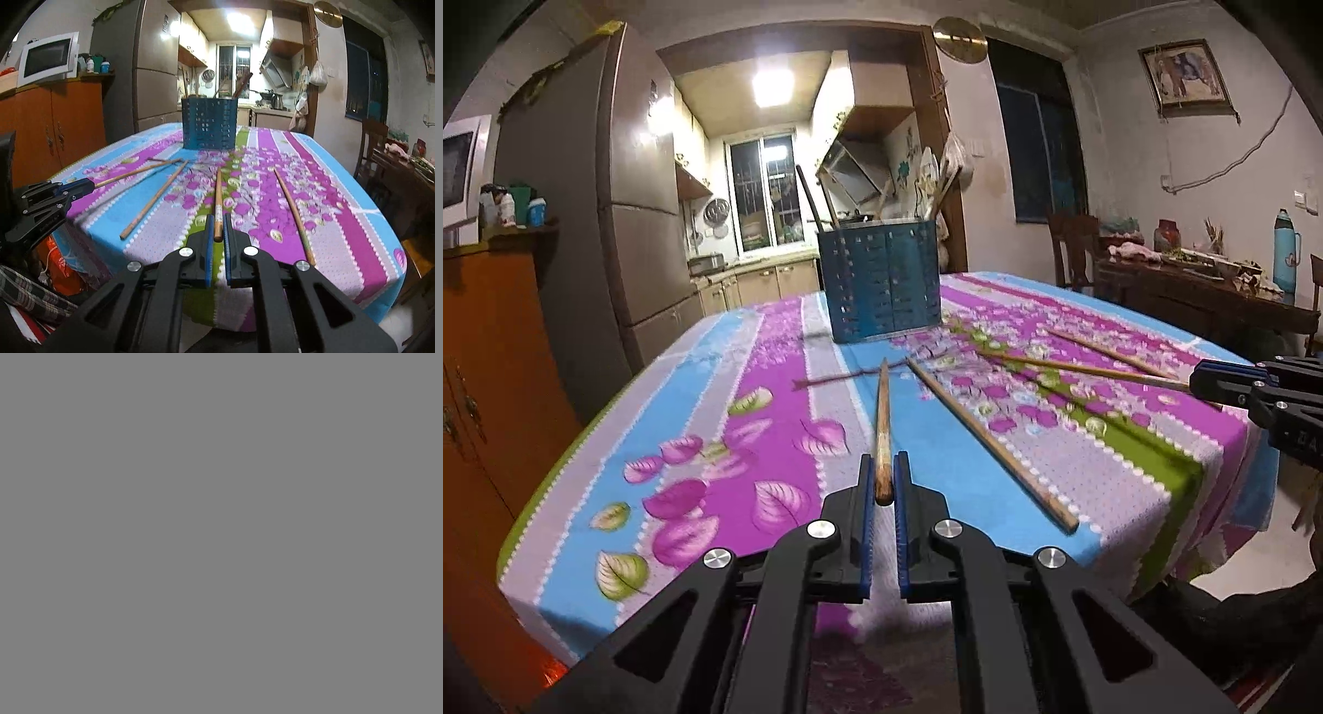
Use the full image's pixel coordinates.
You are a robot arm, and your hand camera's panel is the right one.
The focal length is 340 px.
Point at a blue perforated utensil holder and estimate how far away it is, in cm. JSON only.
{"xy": [886, 283], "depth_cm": 39.4}
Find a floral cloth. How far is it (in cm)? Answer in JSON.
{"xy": [707, 451], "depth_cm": 22.6}
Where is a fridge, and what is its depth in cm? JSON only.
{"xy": [630, 220], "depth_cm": 69.9}
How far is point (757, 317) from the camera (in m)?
0.640
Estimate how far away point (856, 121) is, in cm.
172.0
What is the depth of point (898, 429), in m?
0.232
